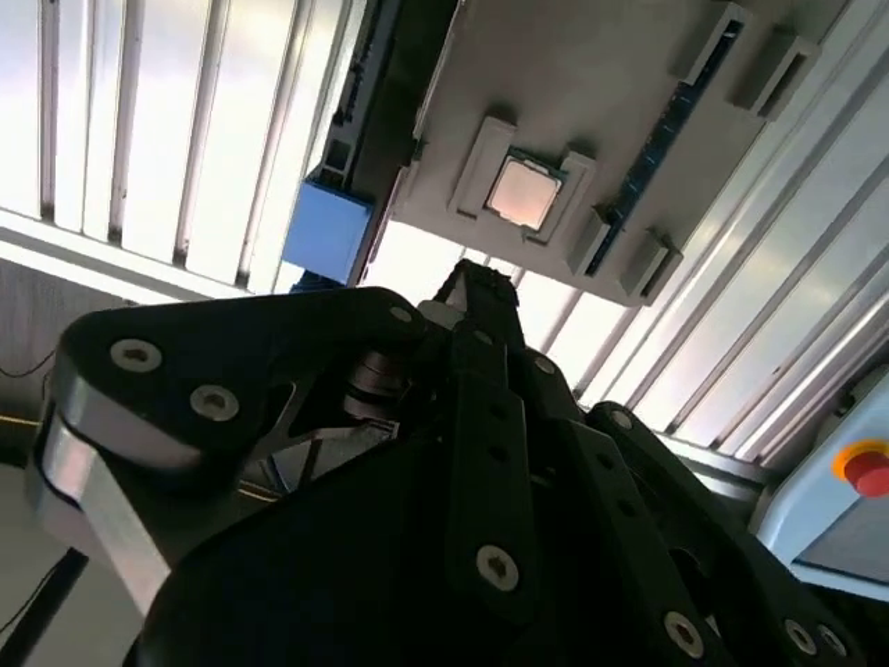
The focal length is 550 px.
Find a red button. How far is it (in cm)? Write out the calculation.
Pixel: (866, 468)
Opposite edges: (866, 452), (866, 496)
Apparent span = 496 - 452 = 44 px
Actual span: about 2.9 cm
Depth = focal length * actual span / apparent span = 550 * 2.9 / 44 = 36.2 cm
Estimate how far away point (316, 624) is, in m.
0.06
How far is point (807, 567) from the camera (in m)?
0.43
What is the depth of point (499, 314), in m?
0.14
